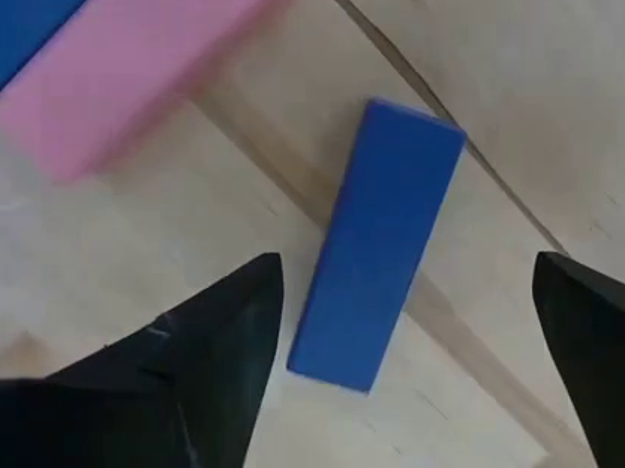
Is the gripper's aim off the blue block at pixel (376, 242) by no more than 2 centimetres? Yes
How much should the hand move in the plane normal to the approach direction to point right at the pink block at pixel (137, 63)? 64 millimetres left / 45 millimetres up
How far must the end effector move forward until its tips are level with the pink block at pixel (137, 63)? 17 millimetres
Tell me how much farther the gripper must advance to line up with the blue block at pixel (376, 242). 14 millimetres
